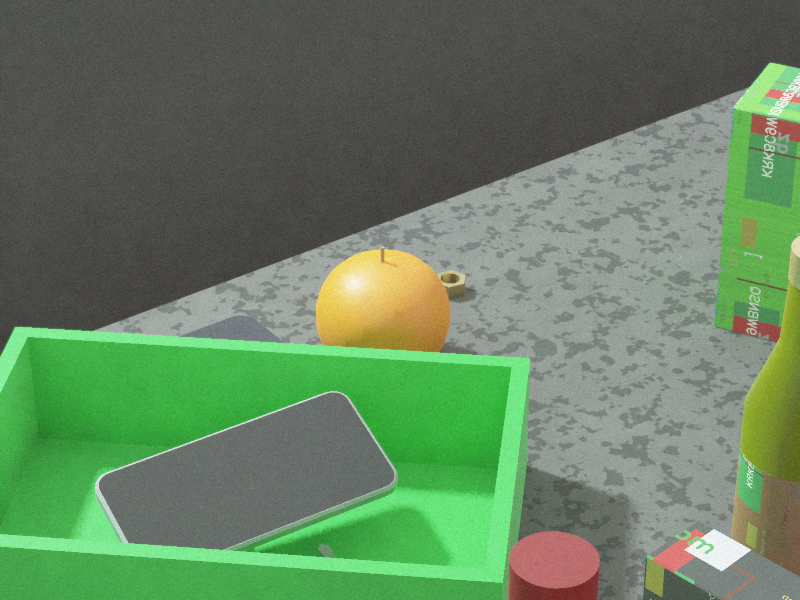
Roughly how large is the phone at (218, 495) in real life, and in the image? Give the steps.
Actual size ≈ 15.5 cm
Opposite edges: (115, 533), (375, 438)
Size in pixels = √((375 − 115)² + (533 − 438)²) = 277 px
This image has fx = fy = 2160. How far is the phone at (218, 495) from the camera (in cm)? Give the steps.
Depth = focal length × actual size / size in pixels = 2160 × 15.5 / 277 = 120.9 cm
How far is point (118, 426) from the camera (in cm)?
127.5
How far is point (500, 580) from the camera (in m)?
1.060
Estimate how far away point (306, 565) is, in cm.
107.1
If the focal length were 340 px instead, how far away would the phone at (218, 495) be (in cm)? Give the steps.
Depth = focal length × actual size / size in pixels = 340 × 15.5 / 277 = 19.0 cm
